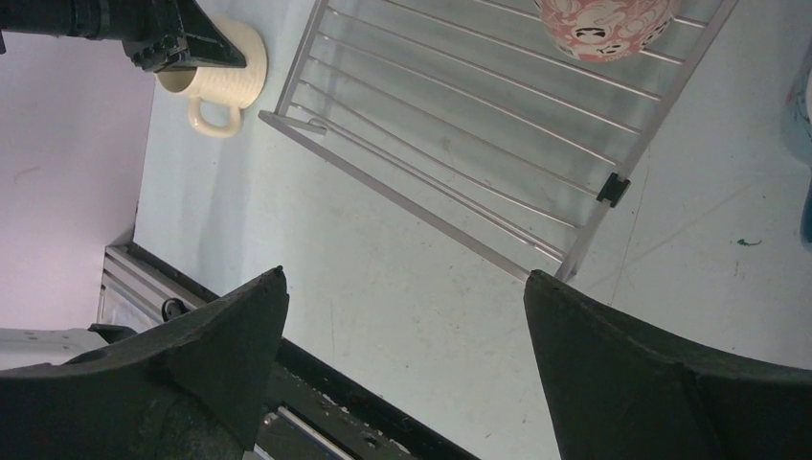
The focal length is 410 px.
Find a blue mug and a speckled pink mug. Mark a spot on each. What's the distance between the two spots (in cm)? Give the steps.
Blue mug: at (790, 131), depth: about 26.1 cm
Speckled pink mug: at (601, 31), depth: about 23.1 cm
Offset across the image: about 14.4 cm
Depth offset = 26.1 - 23.1 = 3.0 cm
Straight-line distance = sqrt(offset across the image^2 + depth offset^2) = sqrt(14.4^2 + 3.0^2) = 14.7 cm
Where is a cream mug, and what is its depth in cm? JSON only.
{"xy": [218, 85], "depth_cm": 45.1}
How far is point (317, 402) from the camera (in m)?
0.474
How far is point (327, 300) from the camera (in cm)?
46.3
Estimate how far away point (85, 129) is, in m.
0.626
